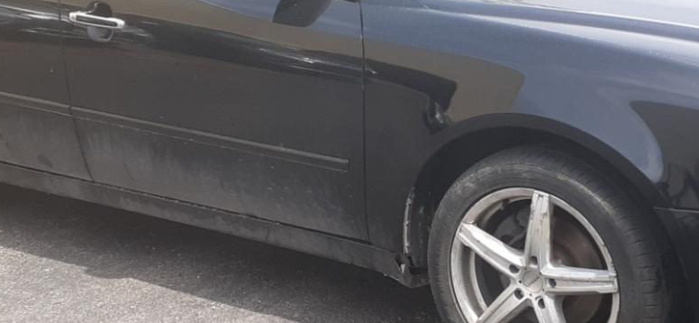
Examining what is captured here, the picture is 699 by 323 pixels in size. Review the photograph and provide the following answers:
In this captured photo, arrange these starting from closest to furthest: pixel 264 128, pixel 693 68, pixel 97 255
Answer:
pixel 693 68, pixel 264 128, pixel 97 255

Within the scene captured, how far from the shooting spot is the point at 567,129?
3.60 metres

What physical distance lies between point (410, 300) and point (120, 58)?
3.85 feet

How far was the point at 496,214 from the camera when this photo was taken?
3.86 meters

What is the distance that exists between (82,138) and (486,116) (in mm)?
1581

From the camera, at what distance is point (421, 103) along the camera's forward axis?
3897 millimetres

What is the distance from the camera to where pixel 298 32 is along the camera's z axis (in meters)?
4.13

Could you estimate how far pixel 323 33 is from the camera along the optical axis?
408cm

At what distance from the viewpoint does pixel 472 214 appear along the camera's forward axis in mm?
3849

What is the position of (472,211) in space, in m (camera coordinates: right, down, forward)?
(0.33, 0.13, 3.85)

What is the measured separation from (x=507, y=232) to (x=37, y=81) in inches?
69.9

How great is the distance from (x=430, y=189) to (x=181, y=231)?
1603 mm

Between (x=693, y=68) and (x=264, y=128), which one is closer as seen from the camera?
(x=693, y=68)

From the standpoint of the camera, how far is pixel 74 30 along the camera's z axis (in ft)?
15.3

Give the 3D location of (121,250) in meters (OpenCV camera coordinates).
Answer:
(-0.80, 0.31, 5.21)

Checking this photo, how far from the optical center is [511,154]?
12.4 ft

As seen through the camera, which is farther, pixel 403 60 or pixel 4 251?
pixel 4 251

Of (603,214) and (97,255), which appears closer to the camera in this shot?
(603,214)

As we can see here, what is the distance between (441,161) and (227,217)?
2.87ft

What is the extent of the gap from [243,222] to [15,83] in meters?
0.97

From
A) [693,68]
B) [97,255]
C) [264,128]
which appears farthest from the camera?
[97,255]

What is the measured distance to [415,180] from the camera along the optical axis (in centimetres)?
397

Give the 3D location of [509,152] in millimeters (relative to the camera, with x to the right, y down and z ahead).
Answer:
(417, -25, 3792)
